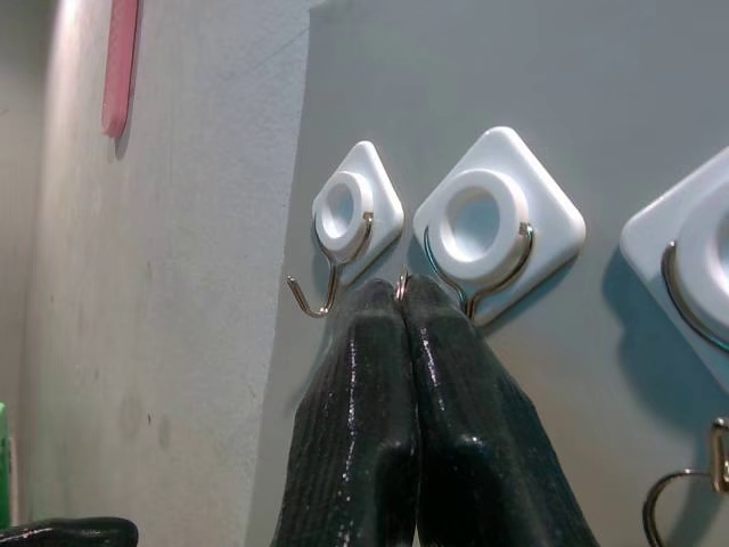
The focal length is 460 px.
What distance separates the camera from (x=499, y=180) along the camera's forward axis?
10.9 centimetres

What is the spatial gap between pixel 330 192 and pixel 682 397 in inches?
4.77

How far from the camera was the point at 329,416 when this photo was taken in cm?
6.1

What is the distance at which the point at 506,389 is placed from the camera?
0.212 ft

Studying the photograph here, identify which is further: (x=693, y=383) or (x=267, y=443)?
(x=267, y=443)

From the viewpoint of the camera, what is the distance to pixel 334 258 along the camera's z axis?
17.0 centimetres

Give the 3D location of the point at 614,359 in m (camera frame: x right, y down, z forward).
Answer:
(0.051, 0.019, 0.093)

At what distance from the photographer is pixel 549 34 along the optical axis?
109 mm

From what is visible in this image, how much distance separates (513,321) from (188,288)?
0.257 meters

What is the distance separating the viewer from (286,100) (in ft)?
0.714

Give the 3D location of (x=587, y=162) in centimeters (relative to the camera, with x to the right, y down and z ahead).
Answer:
(4.8, -2.3, 9.9)

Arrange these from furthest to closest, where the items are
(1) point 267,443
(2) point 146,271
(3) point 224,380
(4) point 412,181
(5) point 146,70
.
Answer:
1. (5) point 146,70
2. (2) point 146,271
3. (3) point 224,380
4. (1) point 267,443
5. (4) point 412,181

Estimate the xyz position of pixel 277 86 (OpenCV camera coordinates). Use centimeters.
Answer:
(-4.3, -8.9, 22.7)

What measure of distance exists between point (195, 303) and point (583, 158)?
26.3 cm

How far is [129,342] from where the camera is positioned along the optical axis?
1.467 feet

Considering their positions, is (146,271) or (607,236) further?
(146,271)

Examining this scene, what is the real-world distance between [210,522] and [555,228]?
0.839 feet

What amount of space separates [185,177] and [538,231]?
0.298 metres

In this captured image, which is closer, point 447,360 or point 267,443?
point 447,360

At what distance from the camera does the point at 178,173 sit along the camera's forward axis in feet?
1.162

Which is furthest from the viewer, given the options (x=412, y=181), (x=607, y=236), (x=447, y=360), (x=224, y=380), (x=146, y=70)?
(x=146, y=70)

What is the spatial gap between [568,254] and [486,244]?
0.071ft

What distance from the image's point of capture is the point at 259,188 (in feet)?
0.777
